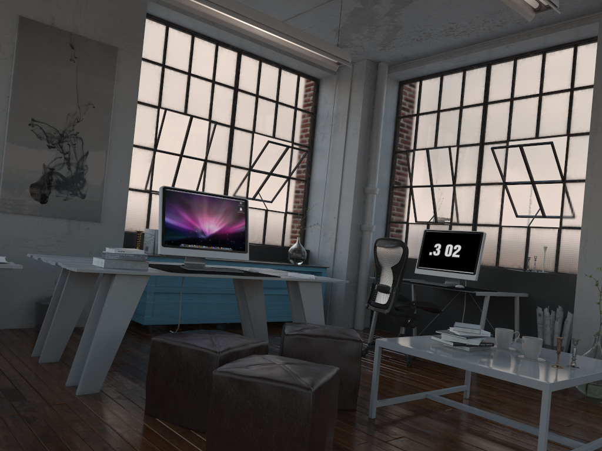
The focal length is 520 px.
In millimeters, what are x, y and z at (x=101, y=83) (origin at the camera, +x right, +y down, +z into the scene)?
(-1834, -1444, 4789)

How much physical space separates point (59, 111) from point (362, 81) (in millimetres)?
3450

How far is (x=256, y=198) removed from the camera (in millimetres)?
6750

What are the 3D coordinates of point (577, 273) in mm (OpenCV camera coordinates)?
(2437, 294, 4592)

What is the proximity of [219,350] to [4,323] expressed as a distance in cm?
285

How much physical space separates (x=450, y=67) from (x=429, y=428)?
179 inches

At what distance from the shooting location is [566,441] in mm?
2600

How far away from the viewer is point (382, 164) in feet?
21.6

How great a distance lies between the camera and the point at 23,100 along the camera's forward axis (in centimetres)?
438

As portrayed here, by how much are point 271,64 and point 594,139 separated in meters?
3.69

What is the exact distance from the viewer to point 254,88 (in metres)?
6.29

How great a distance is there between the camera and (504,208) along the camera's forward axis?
3336cm

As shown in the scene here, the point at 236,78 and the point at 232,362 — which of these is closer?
the point at 232,362

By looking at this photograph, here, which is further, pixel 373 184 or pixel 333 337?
pixel 373 184

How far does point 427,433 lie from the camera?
2.76 meters

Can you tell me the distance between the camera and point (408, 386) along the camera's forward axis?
375 centimetres

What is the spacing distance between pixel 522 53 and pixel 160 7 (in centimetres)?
375

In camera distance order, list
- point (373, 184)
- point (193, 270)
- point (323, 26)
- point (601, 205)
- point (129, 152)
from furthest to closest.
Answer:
point (373, 184) → point (323, 26) → point (129, 152) → point (601, 205) → point (193, 270)

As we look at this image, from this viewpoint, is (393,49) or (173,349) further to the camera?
(393,49)

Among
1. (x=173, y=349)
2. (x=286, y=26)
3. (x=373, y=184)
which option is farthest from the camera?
(x=373, y=184)

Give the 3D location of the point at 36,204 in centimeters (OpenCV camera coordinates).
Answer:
(-227, -30, 449)

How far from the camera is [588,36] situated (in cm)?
493

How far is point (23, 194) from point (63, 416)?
101 inches
